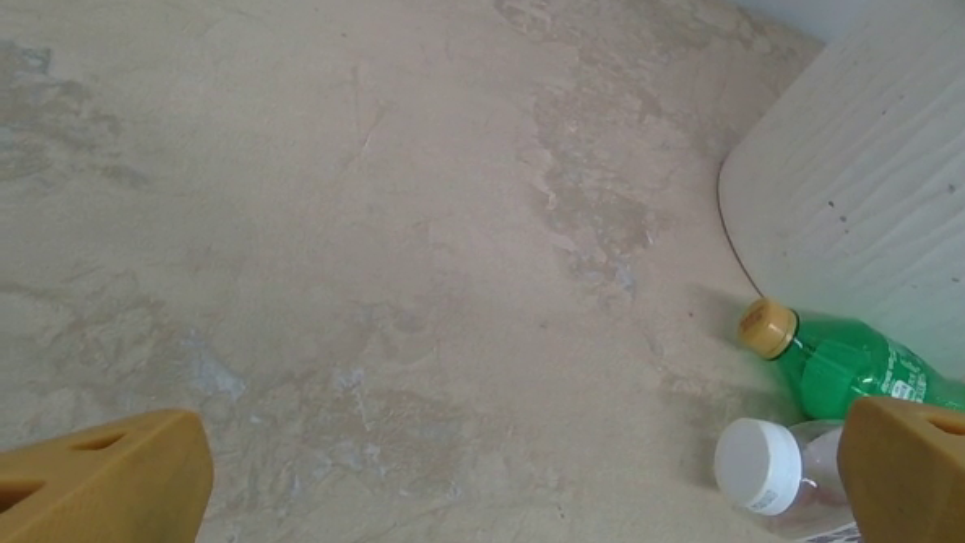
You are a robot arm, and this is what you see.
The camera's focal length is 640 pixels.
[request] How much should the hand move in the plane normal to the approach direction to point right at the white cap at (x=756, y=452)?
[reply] right: 10.7 centimeters, then down: 15.4 centimeters
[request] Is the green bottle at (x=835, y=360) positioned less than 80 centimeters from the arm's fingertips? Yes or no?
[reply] yes
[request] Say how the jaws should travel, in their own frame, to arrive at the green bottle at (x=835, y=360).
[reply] right: 17.3 centimeters, then down: 15.5 centimeters, then forward: 20.1 centimeters
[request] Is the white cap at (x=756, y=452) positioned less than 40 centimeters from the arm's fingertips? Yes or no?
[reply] yes
